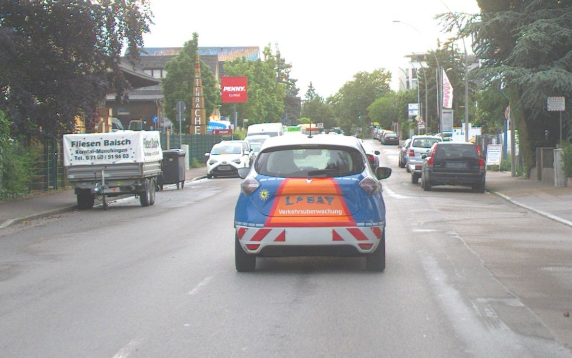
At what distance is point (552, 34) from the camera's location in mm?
47090

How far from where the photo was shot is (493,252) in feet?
67.9

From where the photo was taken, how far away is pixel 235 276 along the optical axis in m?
17.8

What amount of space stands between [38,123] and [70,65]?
219cm

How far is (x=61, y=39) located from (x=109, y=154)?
311 inches

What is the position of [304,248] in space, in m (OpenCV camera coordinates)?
(0.19, 0.74, 17.62)

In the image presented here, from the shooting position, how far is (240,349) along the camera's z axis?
11636mm

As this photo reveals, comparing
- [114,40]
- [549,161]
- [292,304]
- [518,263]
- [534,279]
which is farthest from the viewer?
[549,161]

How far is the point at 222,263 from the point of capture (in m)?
19.4

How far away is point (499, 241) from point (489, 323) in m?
9.79

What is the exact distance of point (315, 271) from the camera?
17974 mm

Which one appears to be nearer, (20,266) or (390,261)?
(390,261)

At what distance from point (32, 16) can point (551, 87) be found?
1468 cm

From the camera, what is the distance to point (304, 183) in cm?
1767

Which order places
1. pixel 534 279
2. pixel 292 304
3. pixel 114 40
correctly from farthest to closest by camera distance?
pixel 114 40, pixel 534 279, pixel 292 304

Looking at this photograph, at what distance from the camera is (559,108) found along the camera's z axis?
179 feet

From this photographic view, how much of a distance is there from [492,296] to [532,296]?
14.6 inches

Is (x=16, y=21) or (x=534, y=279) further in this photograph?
(x=16, y=21)

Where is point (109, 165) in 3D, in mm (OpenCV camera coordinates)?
(-4118, -306, 38701)

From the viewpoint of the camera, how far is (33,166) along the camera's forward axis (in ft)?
138

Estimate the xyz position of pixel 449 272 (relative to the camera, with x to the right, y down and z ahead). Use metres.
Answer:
(1.84, 1.05, 18.49)

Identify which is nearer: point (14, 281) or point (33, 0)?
point (14, 281)

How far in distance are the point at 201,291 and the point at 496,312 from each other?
3.34 meters
